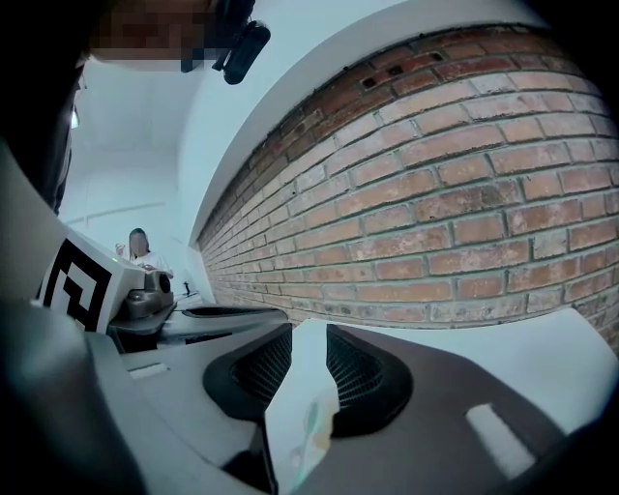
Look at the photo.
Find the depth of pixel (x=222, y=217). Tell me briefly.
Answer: From where the picture was taken, pixel (x=222, y=217) is about 891mm away.
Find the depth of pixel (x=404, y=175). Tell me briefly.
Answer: From where the picture was taken, pixel (x=404, y=175) is about 255mm away.
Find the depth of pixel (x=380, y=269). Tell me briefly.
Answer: From where the picture was taken, pixel (x=380, y=269) is about 329mm away.
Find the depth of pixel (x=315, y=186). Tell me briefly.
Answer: From where the picture was taken, pixel (x=315, y=186) is about 398mm away.
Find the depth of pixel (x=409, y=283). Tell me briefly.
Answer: From where the picture was taken, pixel (x=409, y=283) is about 289mm away.
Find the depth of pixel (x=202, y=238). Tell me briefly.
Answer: From where the picture was taken, pixel (x=202, y=238) is about 1427mm away.
